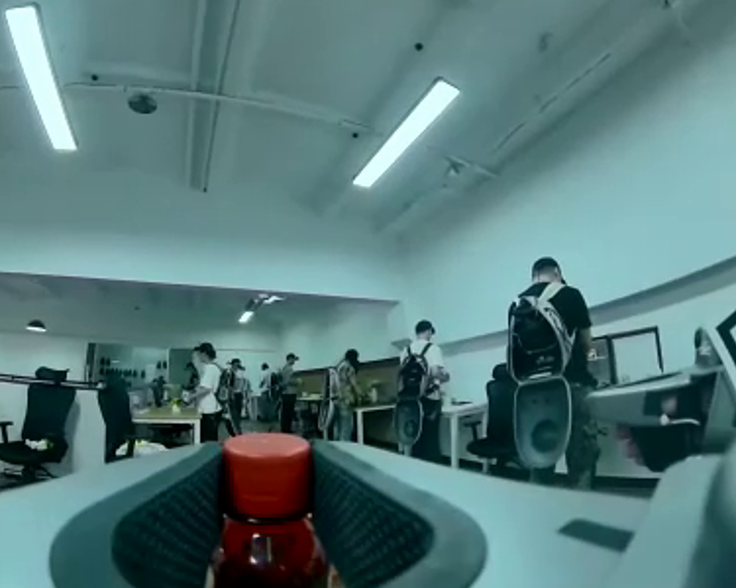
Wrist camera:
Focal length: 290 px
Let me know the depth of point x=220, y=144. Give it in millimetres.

approx. 2501 millimetres

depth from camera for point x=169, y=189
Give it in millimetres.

approx. 2780 millimetres

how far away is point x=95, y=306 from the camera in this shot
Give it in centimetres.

approx. 347.8 centimetres

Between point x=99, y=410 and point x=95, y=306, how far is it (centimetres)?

approx. 282.5 centimetres

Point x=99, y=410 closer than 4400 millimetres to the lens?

yes

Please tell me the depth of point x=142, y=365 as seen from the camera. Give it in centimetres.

approx. 391.9 centimetres

